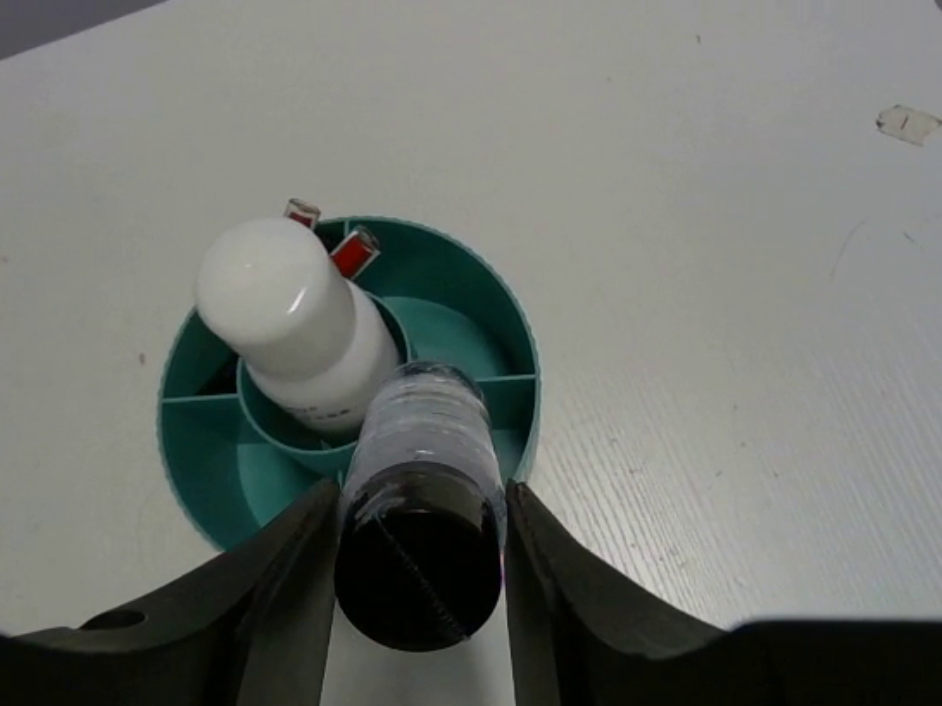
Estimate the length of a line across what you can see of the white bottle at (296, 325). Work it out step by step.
True size ≈ 3.5 cm
Endpoints: (249, 366), (349, 281)
Size in the image = sqrt((349 - 249)^2 + (366 - 281)^2) = 131 px
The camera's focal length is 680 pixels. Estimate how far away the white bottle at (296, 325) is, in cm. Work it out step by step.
Distance from the camera = focal length * true size / size in the image = 680 * 3.5 / 131 = 18.2 cm
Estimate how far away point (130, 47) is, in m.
0.45
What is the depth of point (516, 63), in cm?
40.3
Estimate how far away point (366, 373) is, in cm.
20.2
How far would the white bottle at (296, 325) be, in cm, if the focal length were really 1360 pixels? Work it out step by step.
Distance from the camera = focal length * true size / size in the image = 1360 * 3.5 / 131 = 36.3 cm
